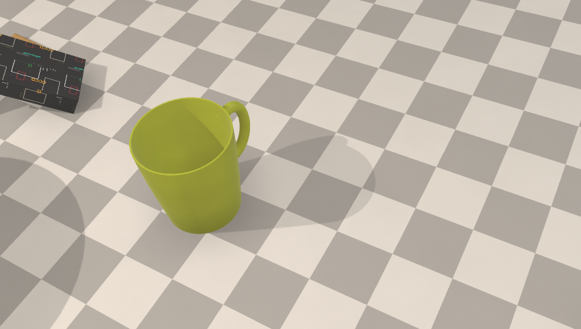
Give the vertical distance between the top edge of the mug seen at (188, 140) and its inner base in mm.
92
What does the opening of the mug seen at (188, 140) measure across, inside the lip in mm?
82
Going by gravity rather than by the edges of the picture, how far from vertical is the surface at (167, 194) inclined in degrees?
4
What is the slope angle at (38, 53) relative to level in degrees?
33
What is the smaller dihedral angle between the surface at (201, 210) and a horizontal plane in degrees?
85
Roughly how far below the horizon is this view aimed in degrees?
50
